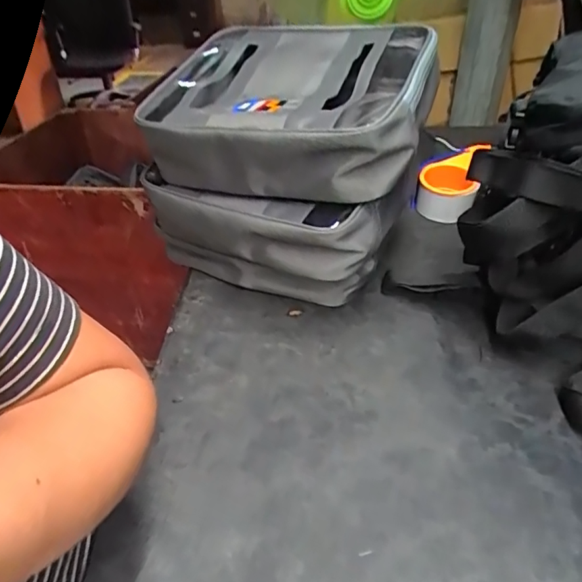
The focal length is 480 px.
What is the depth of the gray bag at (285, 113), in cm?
51.6
